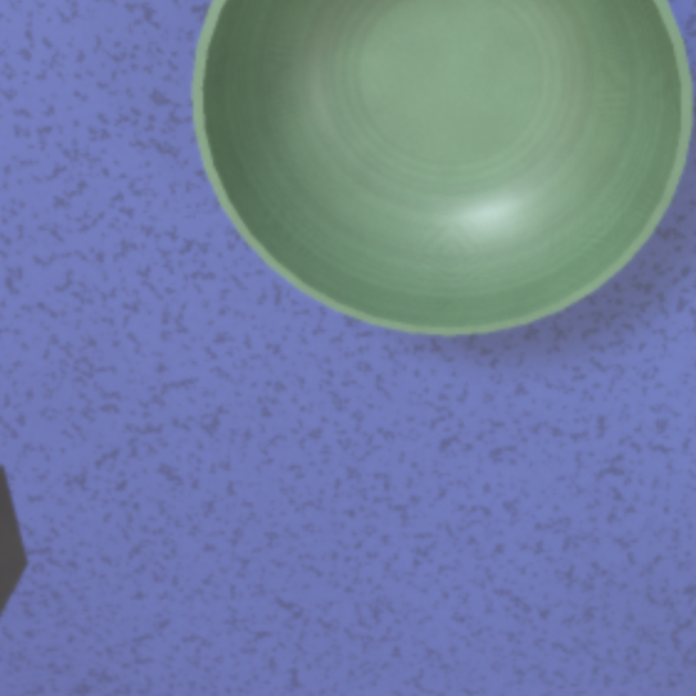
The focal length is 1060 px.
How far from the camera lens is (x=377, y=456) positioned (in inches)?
16.93

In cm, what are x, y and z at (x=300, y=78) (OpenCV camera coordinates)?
(-1.5, -8.6, 33.5)

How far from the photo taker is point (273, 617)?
488 mm

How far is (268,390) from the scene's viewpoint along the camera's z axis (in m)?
0.42

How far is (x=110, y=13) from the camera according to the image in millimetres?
342

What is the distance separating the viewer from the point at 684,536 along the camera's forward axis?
0.43m

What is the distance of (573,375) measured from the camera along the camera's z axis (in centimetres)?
39.7

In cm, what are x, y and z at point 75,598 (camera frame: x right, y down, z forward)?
(-11.7, 10.8, 49.4)

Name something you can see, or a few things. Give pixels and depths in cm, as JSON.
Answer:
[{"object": "bowl", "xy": [442, 100], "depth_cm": 33.9}]

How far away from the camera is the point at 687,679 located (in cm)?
48.2

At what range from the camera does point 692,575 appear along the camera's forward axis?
0.45m
